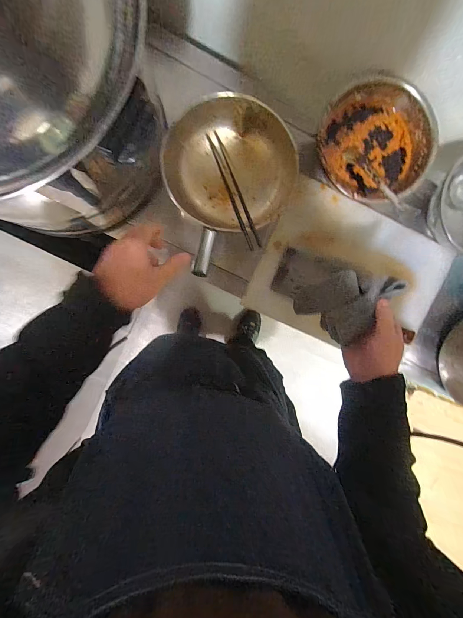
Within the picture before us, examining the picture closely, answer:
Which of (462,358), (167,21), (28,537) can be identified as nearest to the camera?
(28,537)

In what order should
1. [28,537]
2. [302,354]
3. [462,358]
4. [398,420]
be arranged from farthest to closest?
[302,354]
[462,358]
[398,420]
[28,537]

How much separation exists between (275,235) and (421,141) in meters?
0.31

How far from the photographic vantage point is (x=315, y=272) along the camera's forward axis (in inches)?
22.97

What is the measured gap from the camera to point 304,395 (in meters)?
1.60

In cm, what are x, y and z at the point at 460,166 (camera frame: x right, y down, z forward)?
(43.3, -26.9, 54.5)

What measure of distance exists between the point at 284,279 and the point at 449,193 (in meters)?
0.37

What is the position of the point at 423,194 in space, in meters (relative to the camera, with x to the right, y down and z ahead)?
(0.365, -0.218, 0.549)

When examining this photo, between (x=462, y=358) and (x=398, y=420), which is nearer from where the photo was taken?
(x=398, y=420)

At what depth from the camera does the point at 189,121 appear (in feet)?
1.67

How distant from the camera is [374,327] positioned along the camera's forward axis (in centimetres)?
43.0

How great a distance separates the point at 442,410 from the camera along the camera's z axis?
165.6 centimetres

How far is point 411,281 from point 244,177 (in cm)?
41.7

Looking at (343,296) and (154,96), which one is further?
(154,96)

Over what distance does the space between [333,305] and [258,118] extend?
36.2cm

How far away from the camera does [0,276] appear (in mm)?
702

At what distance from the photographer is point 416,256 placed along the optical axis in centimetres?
60.8

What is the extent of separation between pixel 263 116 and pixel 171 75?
0.21m

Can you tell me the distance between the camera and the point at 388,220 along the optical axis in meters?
0.60

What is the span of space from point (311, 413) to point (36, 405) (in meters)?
1.47

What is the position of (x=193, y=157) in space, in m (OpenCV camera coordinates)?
(-0.073, -0.293, 0.558)

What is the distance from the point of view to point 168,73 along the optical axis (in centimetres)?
56.2
